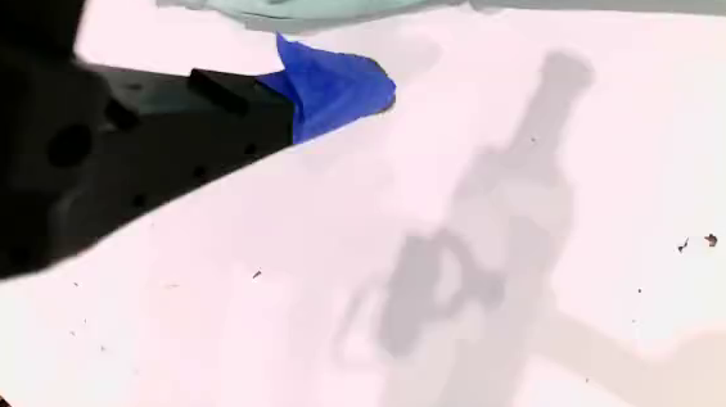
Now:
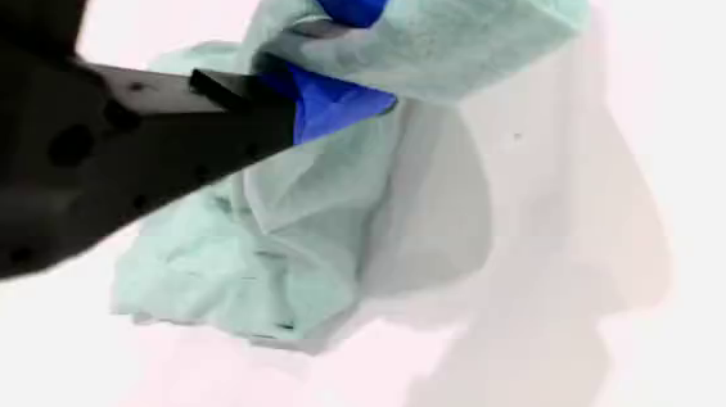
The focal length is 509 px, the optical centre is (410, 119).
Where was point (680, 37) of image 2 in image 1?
out of view
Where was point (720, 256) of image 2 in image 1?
out of view
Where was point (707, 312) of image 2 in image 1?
out of view
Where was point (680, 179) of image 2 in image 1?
out of view
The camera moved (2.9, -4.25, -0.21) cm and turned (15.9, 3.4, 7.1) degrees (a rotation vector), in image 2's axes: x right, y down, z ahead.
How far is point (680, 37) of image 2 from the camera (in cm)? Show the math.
Same point in image 1: out of view, so can't triangulate
Estimated depth ~ 13.5 cm
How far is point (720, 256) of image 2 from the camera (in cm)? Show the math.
Same point in image 1: out of view, so can't triangulate
Estimated depth ~ 11.6 cm
